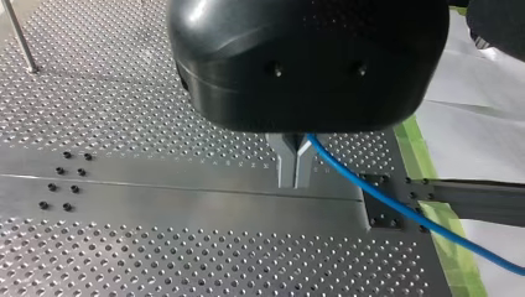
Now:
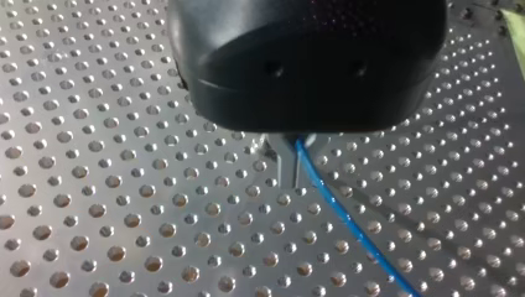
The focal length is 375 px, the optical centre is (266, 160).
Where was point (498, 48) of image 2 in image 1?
[423, 249]
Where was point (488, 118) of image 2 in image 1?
out of view
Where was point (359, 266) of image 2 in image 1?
out of view
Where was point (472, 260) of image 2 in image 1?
out of view
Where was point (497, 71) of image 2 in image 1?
[426, 275]
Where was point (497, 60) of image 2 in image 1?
[424, 262]
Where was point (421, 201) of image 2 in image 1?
out of view
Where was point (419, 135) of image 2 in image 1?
out of view
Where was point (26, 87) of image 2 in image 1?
out of view
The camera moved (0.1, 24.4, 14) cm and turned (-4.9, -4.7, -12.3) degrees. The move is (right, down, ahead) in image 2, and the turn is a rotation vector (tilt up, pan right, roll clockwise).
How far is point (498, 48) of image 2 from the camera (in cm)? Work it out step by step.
Same point in image 1: (423, 249)
Lens distortion: small
Corrected for the turn = (423, 249) rotated by (4.9, 4.7, 12.3) degrees = (437, 253)
Disparity in y = 253 - 48 = 205 px
Pixels from centre = 253 - 160 = 93 px
Depth = (focal length · move down - pixels from centre · move ahead) / disparity = (375 · 24.4 - 93 · 14) / 205 = (9150 - 1302) / 205 = 7848 / 205 = 38.3 cm
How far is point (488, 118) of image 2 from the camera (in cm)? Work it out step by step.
Same point in image 1: out of view, so can't triangulate
Estimated depth ≈ 32.0 cm
